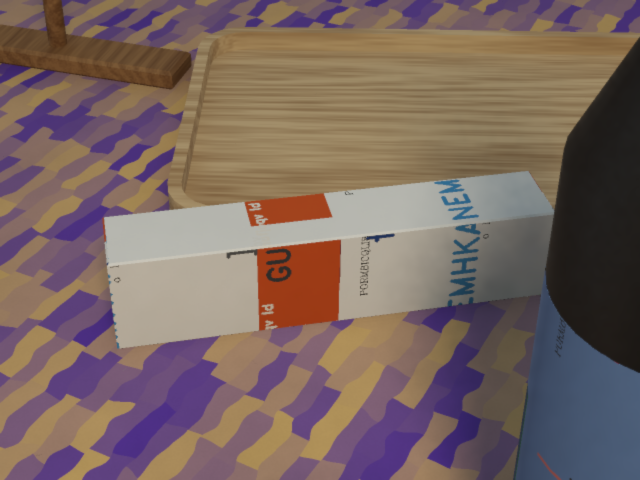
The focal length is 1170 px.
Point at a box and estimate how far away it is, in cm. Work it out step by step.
Location: (325, 257)
Edge pixels: (324, 193), (340, 319)
Size in pixels = √((340 - 324)² + (319 - 193)²) = 127 px
True size ≈ 5.6 cm
Depth = focal length · true size / size in pixels = 1170 · 5.6 / 127 = 51.6 cm
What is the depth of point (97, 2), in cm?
78.3
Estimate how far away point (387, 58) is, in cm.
71.4
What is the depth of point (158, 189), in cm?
60.2
